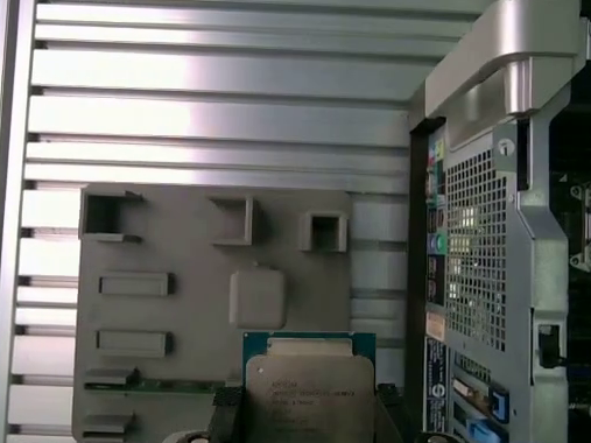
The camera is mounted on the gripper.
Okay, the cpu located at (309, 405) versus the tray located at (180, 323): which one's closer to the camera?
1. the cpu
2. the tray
1
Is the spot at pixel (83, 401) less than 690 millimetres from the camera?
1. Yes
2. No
1
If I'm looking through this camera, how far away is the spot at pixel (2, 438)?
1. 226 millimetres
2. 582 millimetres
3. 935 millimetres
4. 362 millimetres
4
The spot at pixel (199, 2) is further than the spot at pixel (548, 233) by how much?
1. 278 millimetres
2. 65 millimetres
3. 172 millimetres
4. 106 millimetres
3
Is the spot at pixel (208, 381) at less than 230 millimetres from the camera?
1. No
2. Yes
1
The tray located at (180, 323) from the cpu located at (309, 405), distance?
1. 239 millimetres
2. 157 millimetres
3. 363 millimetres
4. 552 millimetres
1
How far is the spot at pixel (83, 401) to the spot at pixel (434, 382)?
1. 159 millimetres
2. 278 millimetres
2
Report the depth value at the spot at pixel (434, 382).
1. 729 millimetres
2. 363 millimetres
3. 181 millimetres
2
